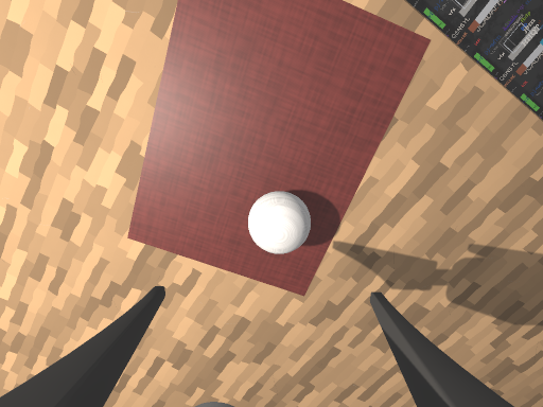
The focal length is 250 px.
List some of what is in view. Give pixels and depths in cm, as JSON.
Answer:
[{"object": "ball", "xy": [279, 222], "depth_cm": 20.3}]

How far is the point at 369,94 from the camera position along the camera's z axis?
0.223m

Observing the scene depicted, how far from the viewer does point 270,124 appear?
0.232 meters

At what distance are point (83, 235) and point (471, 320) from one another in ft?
1.462

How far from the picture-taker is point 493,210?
0.832 ft

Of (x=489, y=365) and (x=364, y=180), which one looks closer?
(x=364, y=180)

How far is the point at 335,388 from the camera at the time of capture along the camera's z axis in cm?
33.3

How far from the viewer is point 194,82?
222 mm

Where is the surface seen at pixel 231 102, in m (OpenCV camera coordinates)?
(-0.036, -0.090, 0.227)

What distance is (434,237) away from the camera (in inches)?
10.39

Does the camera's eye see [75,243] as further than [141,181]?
Yes

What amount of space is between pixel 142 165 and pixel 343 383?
357mm

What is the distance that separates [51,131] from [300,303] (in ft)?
1.005

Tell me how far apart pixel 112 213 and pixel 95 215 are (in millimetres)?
18

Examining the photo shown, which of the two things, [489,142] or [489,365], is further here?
[489,365]

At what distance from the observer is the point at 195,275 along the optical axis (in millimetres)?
284

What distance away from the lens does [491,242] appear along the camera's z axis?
26.4 centimetres

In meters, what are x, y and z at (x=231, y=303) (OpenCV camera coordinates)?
(-0.046, 0.116, 0.295)
